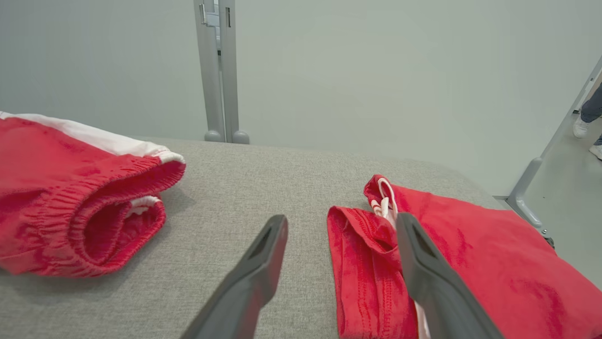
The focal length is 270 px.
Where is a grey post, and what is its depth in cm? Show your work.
Position in the image: (220, 73)
Endpoints: (201, 73), (236, 70)
Size in pixels = √((236 − 201)² + (73 − 70)²) = 35 px
True size ≈ 6.6 cm
Distance from the camera = focal length × true size / size in pixels = 270 × 6.6 / 35 = 50.9 cm
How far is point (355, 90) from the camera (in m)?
0.59
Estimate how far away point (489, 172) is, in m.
0.85
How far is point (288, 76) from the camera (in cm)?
54.2
